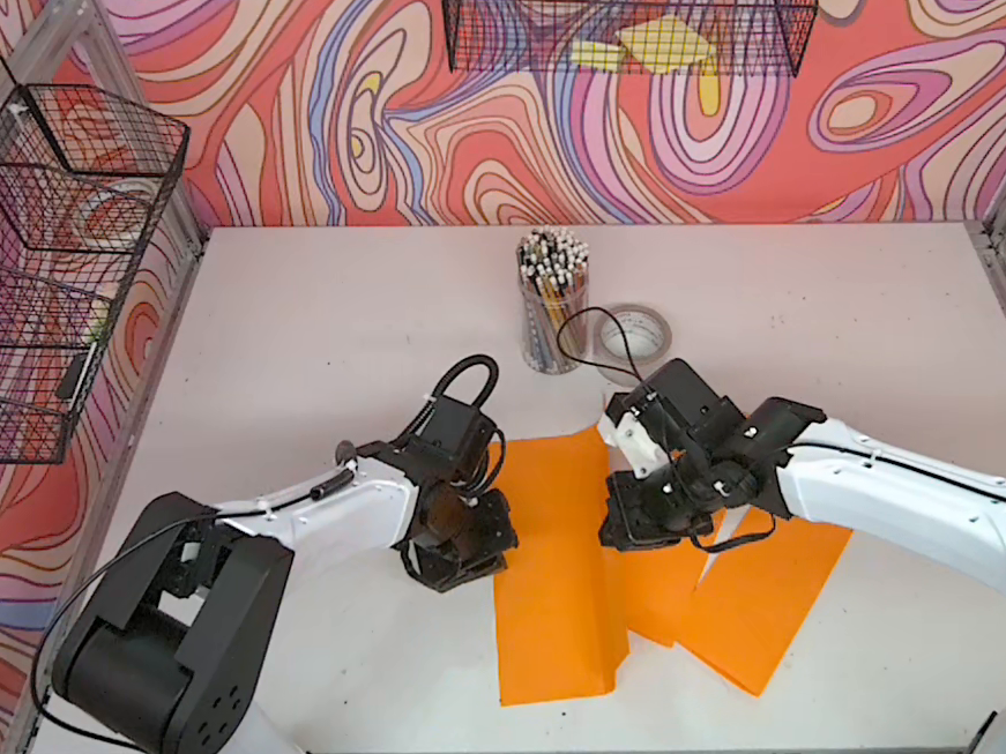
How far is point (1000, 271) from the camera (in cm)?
123.0
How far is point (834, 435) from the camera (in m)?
0.60
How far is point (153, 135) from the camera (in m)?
0.87
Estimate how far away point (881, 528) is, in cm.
55.7
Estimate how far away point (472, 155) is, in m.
1.17
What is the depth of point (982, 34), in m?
1.04
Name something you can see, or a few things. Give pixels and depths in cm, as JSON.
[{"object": "yellow sticky notes", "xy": [668, 44], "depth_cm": 93.4}]
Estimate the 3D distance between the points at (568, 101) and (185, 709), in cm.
85.4
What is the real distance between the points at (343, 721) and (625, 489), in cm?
37.5
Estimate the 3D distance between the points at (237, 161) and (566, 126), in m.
0.46
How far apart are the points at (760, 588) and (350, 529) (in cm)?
49.4
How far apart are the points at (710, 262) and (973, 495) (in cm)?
76.1
